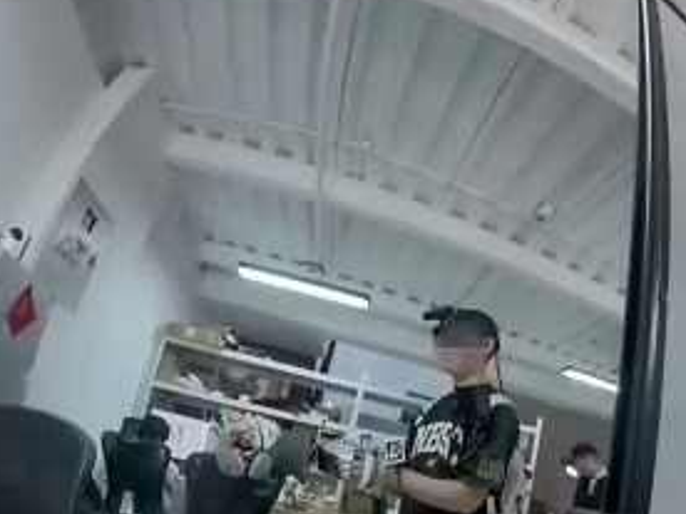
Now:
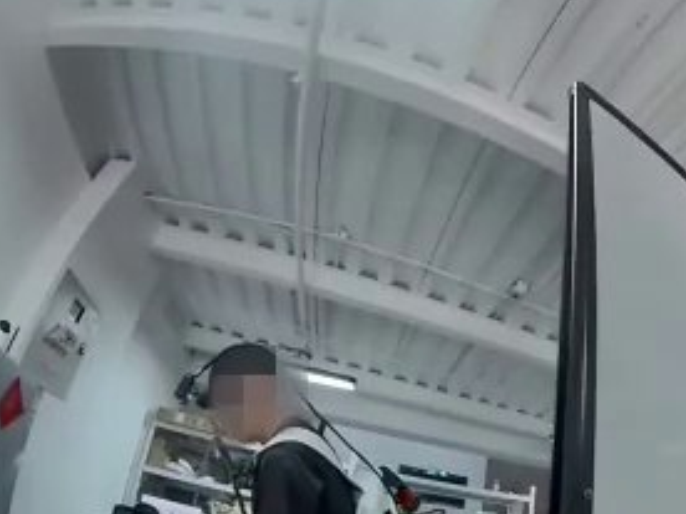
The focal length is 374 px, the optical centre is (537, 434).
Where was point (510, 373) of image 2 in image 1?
[527, 301]
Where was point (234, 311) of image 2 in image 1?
[248, 223]
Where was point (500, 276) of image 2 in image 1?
[526, 196]
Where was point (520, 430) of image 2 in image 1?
[531, 362]
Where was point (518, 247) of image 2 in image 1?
[547, 166]
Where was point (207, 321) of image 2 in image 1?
[220, 234]
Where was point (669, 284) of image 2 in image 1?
out of view
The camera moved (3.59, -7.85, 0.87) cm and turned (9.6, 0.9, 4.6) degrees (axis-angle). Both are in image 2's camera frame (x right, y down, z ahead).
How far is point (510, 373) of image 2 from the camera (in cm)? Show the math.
In image 1: (527, 301)
Lens distortion: small
Corrected for the turn = (527, 301) rotated by (-9.6, -0.9, -4.6) degrees = (514, 369)
Parallax in x = 514 − 510 = 4 px, too small to triangulate
Depth ≈ 388.3 cm
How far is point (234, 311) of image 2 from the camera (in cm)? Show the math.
In image 1: (248, 223)
Lens distortion: too large to triangulate
Depth ≈ 291.9 cm
